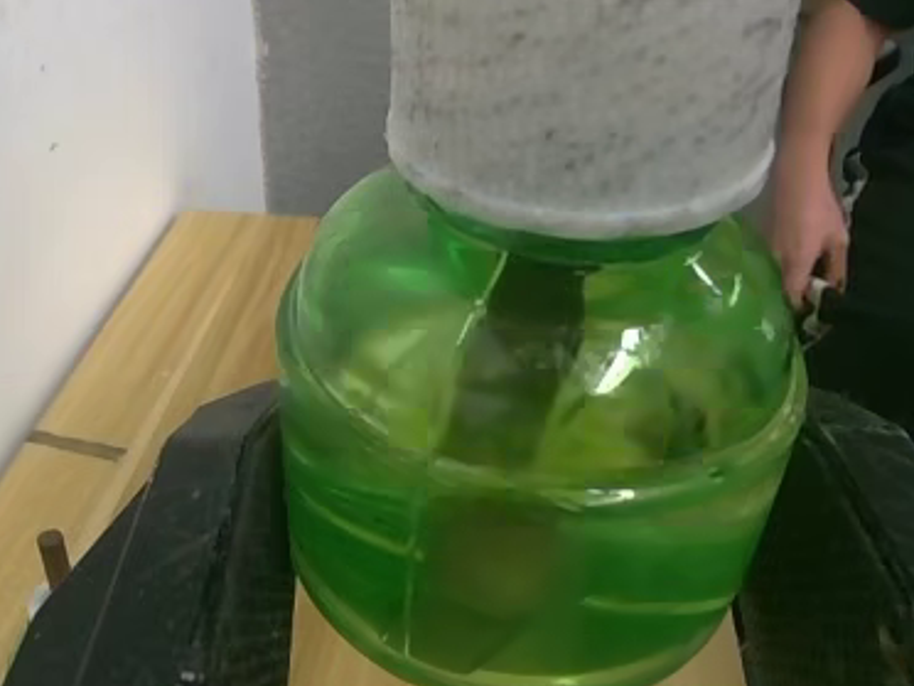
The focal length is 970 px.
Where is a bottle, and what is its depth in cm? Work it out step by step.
Location: (566, 544)
Edge pixels: (283, 415), (777, 486)
Size in the image = √((777 - 283)² + (486 - 415)²) = 499 px
Real size ≈ 3.7 cm
Depth = focal length · real size / size in the image = 970 · 3.7 / 499 = 7.2 cm
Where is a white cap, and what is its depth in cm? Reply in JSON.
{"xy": [642, 126], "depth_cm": 5.8}
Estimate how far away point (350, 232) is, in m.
0.074
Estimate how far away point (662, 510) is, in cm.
6.8
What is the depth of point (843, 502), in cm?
7.0
